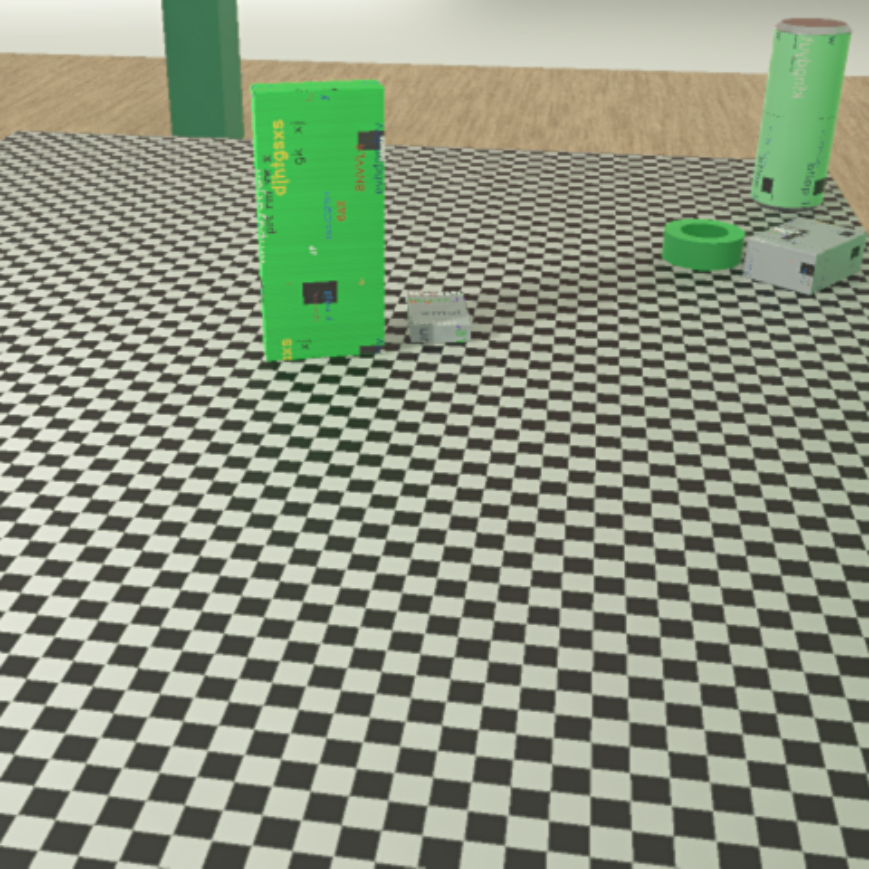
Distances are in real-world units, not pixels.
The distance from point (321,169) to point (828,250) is 13.3 inches.
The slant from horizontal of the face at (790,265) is 90°.
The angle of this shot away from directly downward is 63°.
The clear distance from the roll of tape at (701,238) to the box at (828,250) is 0.5 inches.
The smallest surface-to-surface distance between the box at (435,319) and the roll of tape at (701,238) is 6.6 inches.
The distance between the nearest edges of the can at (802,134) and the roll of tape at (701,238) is 4.1 inches.
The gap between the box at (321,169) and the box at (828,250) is 10.2 inches.
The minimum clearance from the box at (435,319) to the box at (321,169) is 0.7 inches.
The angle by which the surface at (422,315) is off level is 1°.
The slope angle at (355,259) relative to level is 90°.
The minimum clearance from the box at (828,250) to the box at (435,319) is 7.7 inches.
